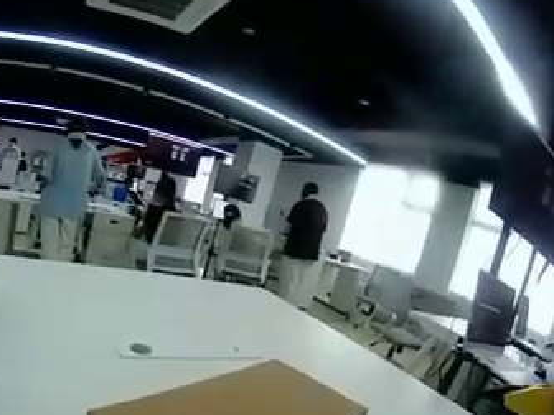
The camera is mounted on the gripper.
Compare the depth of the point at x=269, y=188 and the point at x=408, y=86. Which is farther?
the point at x=269, y=188
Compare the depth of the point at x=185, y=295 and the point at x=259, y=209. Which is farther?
the point at x=259, y=209
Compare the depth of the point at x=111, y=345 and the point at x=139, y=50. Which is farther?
the point at x=139, y=50
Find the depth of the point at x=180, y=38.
10.3 ft
